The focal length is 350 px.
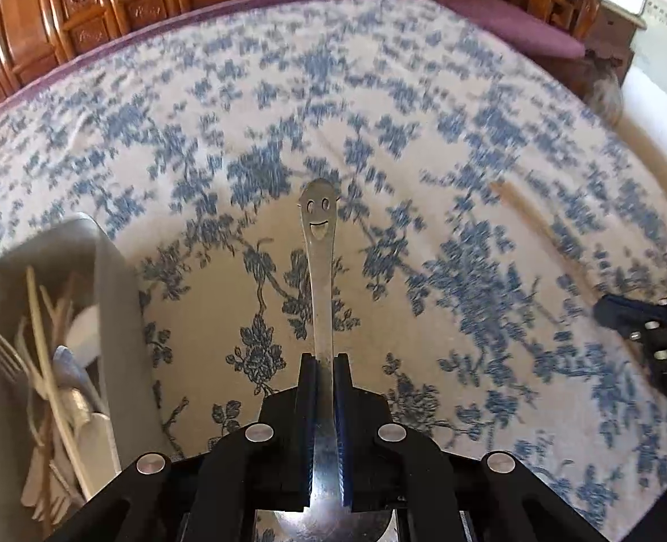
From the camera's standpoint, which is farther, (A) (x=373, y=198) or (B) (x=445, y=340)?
(A) (x=373, y=198)

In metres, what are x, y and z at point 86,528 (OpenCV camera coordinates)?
(-0.048, 0.050, 0.041)

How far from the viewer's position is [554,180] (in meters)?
0.257

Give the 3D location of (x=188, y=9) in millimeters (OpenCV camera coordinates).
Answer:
(-479, -883, 857)

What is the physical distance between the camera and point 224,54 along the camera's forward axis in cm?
38.3

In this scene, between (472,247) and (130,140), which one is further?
(130,140)

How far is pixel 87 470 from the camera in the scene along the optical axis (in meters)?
0.132

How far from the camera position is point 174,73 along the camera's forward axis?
36.3 centimetres

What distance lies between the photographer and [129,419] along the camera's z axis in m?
0.127

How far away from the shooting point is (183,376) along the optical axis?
0.176m

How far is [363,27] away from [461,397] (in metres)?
0.496

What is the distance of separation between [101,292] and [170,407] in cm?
7.3

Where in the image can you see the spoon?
[319, 255]

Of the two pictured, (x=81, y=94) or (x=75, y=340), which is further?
(x=81, y=94)

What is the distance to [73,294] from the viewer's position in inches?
7.53

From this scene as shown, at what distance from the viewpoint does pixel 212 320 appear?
0.194m

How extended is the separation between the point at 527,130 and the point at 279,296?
292 millimetres

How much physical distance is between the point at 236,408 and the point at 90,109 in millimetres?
423
